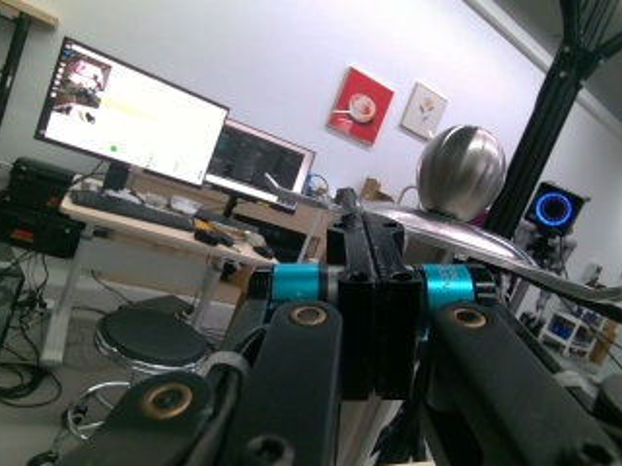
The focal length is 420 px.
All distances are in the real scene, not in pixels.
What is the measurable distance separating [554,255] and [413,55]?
8.354ft

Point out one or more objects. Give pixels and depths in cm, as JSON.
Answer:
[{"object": "ball", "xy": [461, 173], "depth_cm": 14.9}]

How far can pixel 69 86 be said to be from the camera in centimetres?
147.0

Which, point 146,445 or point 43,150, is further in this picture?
point 43,150

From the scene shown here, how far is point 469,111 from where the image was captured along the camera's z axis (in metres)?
3.637

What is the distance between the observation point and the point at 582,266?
5067 millimetres

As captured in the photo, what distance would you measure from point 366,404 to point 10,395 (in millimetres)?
1630

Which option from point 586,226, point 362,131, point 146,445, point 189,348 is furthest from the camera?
point 586,226

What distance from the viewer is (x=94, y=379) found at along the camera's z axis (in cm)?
160.7

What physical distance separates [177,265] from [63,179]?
1.100 m

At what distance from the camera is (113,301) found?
2.288m

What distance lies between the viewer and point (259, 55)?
9.471 ft

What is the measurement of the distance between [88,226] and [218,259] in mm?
572

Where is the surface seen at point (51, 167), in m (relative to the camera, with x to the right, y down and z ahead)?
(-1.555, -0.391, 2.552)

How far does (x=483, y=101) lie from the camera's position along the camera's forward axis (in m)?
3.662

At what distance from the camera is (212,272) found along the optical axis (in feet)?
6.696

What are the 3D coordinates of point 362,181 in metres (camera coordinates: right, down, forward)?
(0.425, -0.422, 3.455)

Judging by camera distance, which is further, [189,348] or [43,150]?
[43,150]
